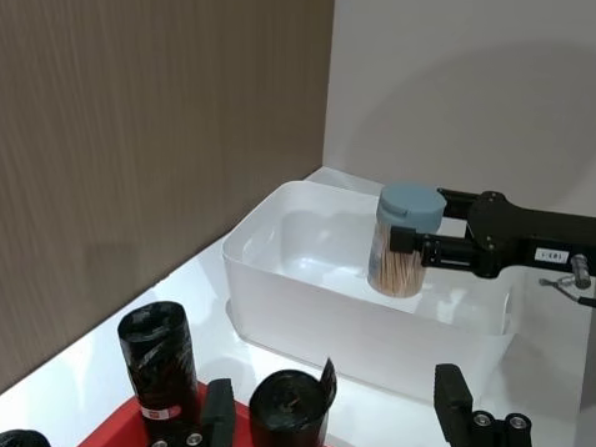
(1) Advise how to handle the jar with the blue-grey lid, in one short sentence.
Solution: Keep it upright and grip it gently but firmly so the sticks inside don't spill.
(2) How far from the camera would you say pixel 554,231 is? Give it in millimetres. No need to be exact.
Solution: About 338 millimeters.
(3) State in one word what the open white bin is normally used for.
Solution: Storage
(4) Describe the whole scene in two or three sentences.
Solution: A black robotic gripper holds a clear jar of toothpicks with a blue-grey lid over an open white bin on a white surface. In the foreground, two black cylindrical objects stand by something red, with the dark fingers of another gripper at the bottom edge. A wood-grain panel is on the left and a plain pale wall is behind.
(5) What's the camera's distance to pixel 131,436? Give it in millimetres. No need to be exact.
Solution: About 394 millimeters.
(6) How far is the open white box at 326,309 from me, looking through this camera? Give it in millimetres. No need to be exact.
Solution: About 467 millimeters.
